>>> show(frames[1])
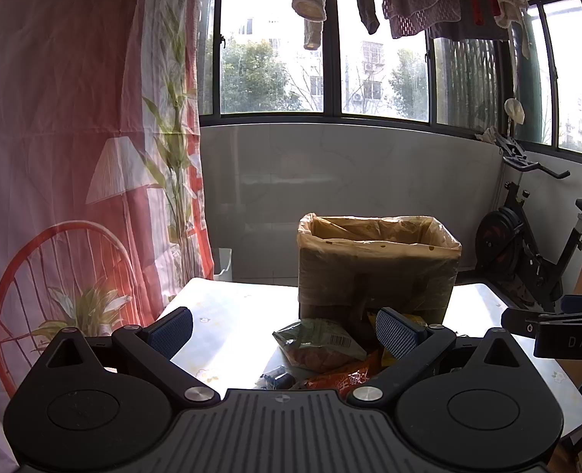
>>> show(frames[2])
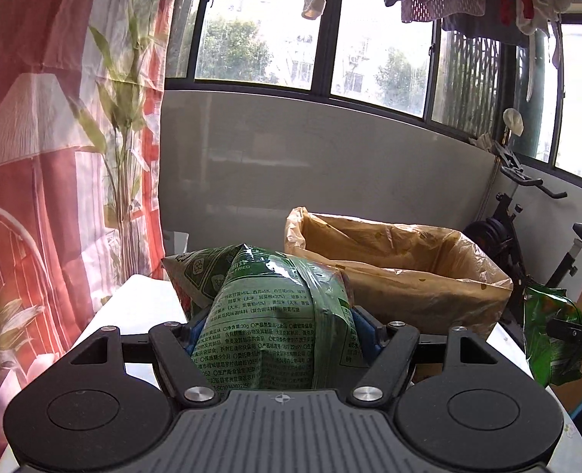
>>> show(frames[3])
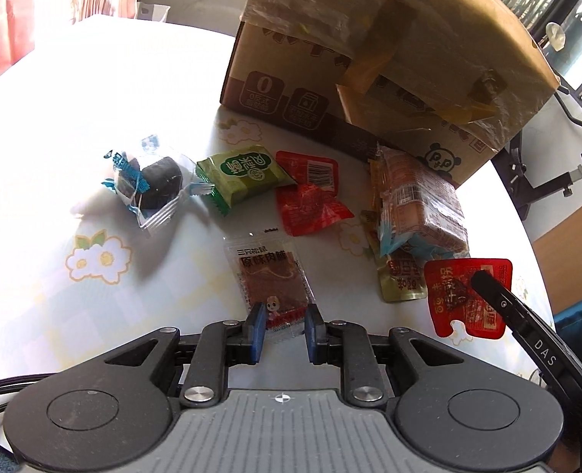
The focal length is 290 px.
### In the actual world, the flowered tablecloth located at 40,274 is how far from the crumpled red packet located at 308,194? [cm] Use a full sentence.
The flowered tablecloth located at 40,274 and the crumpled red packet located at 308,194 sit about 20.6 centimetres from each other.

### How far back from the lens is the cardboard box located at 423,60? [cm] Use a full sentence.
The cardboard box located at 423,60 appears at a camera distance of 19.2 centimetres.

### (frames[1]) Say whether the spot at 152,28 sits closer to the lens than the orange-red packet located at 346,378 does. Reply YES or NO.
NO.

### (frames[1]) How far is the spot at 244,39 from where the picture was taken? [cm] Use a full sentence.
The distance from the camera to the spot at 244,39 is 150.5 centimetres.

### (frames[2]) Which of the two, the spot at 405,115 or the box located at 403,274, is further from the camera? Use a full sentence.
In terms of distance to the camera, between the spot at 405,115 and the box located at 403,274 the larger belongs to the spot at 405,115.

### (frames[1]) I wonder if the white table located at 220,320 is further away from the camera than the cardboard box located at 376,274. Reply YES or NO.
YES.

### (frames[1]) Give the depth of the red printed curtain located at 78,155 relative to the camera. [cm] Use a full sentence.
From where the picture was taken, the red printed curtain located at 78,155 is about 37.8 centimetres away.

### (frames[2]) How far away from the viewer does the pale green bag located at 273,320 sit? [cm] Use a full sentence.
Relative to the camera, the pale green bag located at 273,320 sits at a depth of 10.6 centimetres.

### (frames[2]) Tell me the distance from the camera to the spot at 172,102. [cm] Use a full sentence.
The distance between the lens and the spot at 172,102 is 126.9 centimetres.

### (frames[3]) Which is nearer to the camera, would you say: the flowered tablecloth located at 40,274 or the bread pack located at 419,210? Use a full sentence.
Of the flowered tablecloth located at 40,274 and the bread pack located at 419,210, the camera is closer to the flowered tablecloth.

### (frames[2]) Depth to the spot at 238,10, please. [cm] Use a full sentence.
The distance between the lens and the spot at 238,10 is 122.1 centimetres.

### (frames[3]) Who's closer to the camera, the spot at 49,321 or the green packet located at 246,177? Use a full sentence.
From the camera's viewpoint, the closer of the spot at 49,321 and the green packet located at 246,177 is the spot at 49,321.

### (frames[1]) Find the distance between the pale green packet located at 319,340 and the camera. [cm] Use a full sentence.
The z-distance from the camera to the pale green packet located at 319,340 is 43.1 centimetres.

